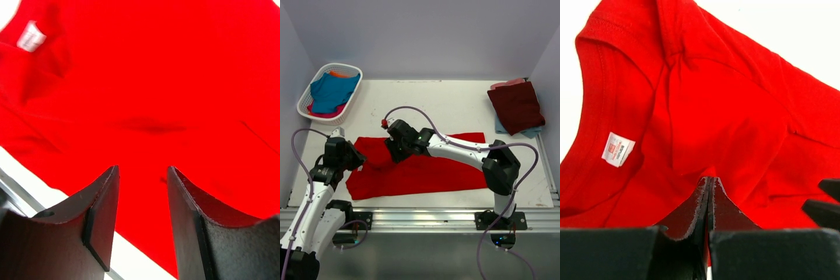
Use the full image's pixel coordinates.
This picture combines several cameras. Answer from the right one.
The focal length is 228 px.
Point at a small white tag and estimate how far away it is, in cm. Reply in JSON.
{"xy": [618, 149], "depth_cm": 20.4}
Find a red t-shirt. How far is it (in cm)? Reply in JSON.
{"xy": [726, 134], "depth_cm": 26.4}
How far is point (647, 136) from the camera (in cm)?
21.9
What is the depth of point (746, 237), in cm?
3.3
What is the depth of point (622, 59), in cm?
20.1
